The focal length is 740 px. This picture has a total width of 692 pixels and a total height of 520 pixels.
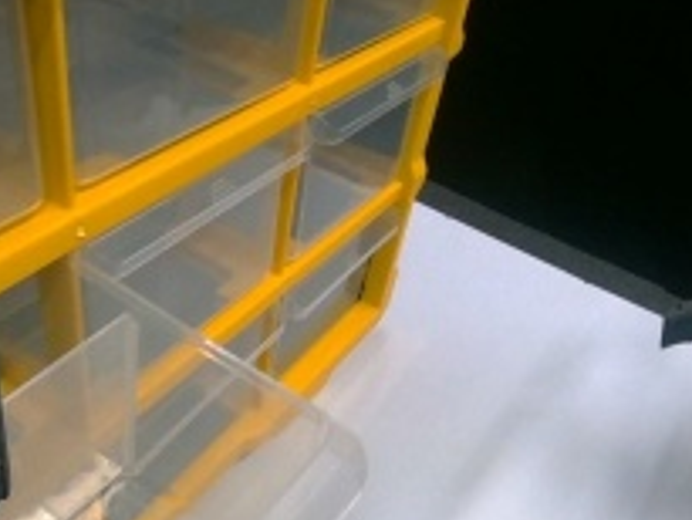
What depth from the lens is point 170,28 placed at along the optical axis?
21.4 centimetres

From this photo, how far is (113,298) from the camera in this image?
20.6 cm

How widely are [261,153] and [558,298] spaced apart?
0.364m

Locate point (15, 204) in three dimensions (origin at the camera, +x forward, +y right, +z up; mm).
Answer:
(187, -86, 15)

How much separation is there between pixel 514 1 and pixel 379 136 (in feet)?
2.311

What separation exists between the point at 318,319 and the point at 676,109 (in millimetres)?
686

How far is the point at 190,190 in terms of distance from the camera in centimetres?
24.3

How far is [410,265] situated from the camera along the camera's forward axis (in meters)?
0.575

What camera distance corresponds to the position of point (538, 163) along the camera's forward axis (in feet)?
3.453

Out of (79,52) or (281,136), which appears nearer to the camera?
(79,52)

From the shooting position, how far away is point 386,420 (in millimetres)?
448

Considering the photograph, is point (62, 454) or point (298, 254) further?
point (298, 254)

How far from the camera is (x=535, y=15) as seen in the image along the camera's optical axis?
1.000 metres

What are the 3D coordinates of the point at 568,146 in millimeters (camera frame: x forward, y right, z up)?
(1033, 302, 153)

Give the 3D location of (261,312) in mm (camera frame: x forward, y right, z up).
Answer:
(338, -39, -24)

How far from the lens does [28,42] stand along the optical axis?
0.172 m

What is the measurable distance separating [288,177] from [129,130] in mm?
104

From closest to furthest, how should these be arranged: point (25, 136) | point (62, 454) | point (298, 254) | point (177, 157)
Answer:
point (25, 136), point (62, 454), point (177, 157), point (298, 254)

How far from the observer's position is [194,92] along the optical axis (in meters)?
0.235

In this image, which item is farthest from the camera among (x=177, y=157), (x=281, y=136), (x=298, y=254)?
(x=298, y=254)

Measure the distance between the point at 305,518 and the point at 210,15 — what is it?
0.152m

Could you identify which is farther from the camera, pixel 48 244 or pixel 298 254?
pixel 298 254

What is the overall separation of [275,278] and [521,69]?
30.44 inches
